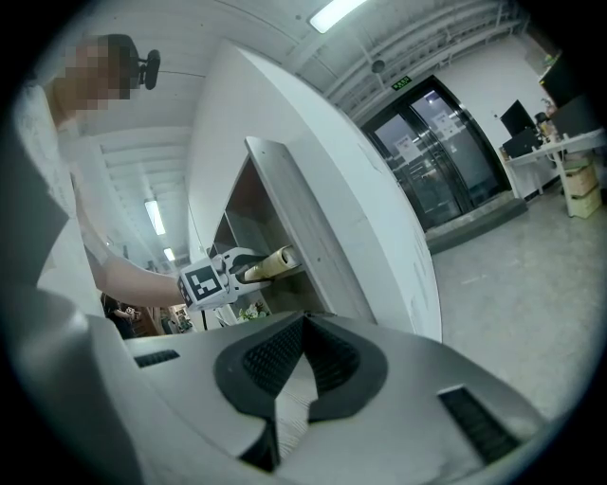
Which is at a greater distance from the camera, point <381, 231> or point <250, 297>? point <250, 297>
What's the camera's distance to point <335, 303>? approx. 26.7 centimetres
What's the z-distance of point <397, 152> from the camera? approx. 237.7 centimetres
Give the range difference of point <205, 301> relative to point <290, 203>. approx. -10.0 centimetres
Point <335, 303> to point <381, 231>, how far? approx. 20.5 centimetres
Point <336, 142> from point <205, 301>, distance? approx. 55.7 centimetres
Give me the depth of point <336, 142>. approx. 42.2 centimetres
